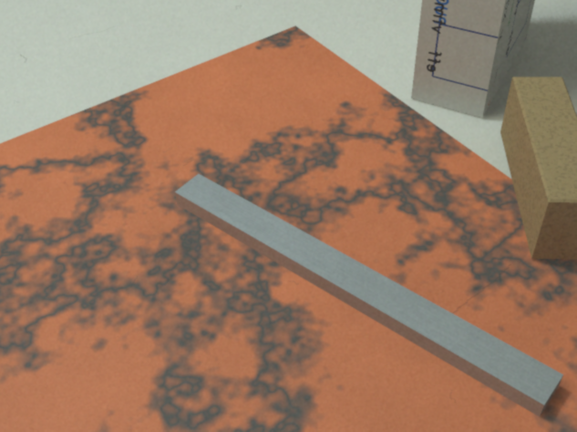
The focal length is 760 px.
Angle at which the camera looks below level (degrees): 45°
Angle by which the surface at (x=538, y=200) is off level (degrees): 90°
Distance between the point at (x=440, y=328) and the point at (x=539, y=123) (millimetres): 91 mm
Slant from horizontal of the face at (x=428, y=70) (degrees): 90°
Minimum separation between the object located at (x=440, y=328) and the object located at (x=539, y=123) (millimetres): 43 mm
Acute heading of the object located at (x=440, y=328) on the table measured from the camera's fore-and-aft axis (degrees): 50°
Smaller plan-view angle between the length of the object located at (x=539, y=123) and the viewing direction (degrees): 4°
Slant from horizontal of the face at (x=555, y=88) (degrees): 0°
